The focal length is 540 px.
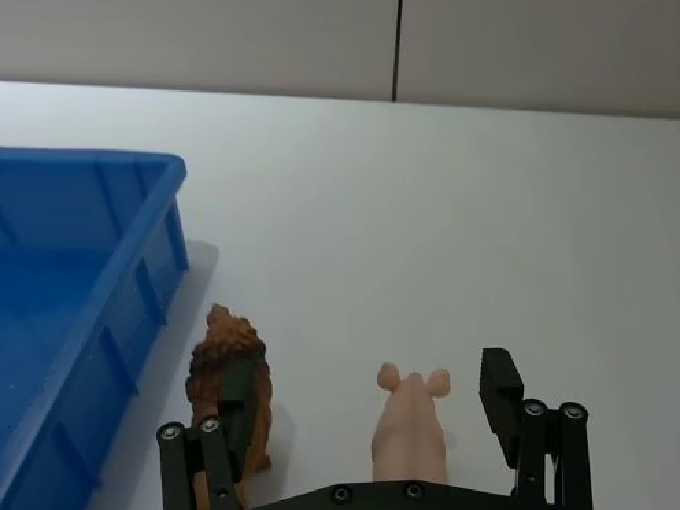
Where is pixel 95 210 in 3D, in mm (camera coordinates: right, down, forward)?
(-151, -28, 335)

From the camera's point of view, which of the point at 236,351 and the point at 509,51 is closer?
the point at 236,351

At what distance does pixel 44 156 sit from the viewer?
314mm

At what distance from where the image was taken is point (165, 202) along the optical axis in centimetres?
28.5

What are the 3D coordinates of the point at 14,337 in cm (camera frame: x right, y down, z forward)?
(-17.9, 4.5, 30.0)

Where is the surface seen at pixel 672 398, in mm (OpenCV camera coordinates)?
(170, 73, 273)

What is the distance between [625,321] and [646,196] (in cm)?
14.4

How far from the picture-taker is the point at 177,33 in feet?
1.72

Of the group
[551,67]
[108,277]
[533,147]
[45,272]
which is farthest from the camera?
[551,67]

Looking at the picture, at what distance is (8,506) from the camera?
0.17 meters

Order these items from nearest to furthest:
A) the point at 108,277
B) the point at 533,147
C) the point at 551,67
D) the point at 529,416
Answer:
the point at 529,416
the point at 108,277
the point at 533,147
the point at 551,67

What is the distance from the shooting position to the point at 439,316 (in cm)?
31.7

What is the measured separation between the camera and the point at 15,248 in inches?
13.98

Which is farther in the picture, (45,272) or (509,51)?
(509,51)

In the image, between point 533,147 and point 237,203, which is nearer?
point 237,203

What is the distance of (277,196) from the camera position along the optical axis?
41.0cm

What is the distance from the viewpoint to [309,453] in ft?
0.83

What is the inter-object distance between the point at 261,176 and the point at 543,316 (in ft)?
0.78

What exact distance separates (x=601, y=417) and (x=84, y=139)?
452 mm

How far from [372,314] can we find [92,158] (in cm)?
18.6

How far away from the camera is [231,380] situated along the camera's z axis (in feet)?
0.55

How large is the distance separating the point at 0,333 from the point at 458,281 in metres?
0.27

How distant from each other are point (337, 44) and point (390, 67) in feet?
0.18
